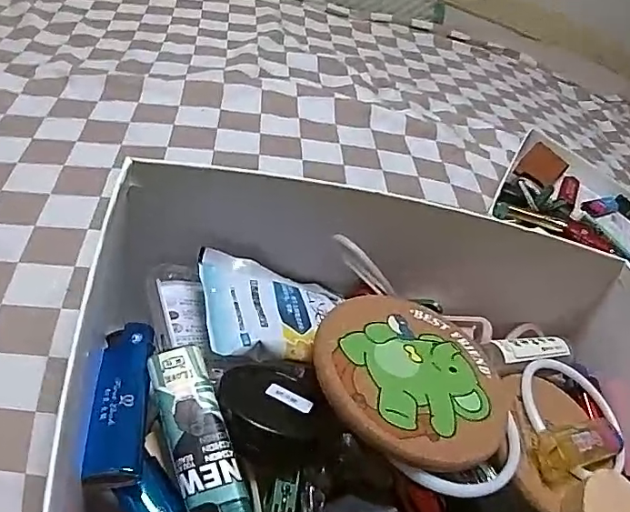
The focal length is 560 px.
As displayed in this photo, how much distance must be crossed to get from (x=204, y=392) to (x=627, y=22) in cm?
141.6

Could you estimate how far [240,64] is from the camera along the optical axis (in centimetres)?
62.3

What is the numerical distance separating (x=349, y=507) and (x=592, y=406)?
0.18 meters

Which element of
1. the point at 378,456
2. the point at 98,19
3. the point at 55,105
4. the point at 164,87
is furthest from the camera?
the point at 98,19

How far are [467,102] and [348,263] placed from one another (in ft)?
1.81

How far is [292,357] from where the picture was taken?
9.86 inches

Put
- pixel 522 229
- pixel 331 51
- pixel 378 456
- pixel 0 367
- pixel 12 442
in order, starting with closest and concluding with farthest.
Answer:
1. pixel 378 456
2. pixel 12 442
3. pixel 0 367
4. pixel 522 229
5. pixel 331 51

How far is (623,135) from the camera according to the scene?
0.93 metres

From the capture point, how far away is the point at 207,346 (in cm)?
23.8

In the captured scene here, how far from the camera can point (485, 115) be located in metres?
0.74

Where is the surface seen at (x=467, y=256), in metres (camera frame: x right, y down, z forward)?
(0.087, -0.002, 0.311)

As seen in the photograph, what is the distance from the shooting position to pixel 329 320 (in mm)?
247

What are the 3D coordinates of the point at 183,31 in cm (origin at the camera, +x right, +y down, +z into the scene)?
(-16.3, -30.5, 68.6)

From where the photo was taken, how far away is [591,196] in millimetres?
613

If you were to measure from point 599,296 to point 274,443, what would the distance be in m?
0.25

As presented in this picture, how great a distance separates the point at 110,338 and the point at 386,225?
149 mm

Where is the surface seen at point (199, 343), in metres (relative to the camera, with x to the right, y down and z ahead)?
(-0.050, 0.038, 0.239)

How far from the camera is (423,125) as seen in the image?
0.60 metres

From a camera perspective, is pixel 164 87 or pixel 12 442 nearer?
pixel 12 442

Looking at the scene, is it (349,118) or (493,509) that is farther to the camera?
(349,118)

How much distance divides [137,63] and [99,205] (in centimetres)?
25.9

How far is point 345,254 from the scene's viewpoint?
0.29 metres
